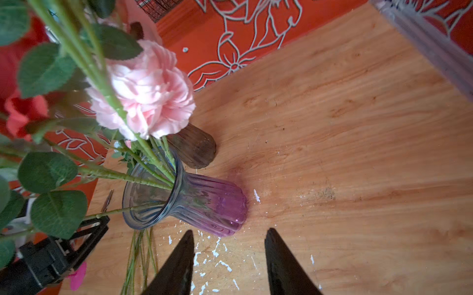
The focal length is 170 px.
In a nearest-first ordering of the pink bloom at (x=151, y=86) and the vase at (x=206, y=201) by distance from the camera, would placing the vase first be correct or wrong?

wrong

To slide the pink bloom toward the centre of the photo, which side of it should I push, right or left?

left

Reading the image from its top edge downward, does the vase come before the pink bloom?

no

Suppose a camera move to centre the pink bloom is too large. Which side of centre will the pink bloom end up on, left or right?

right

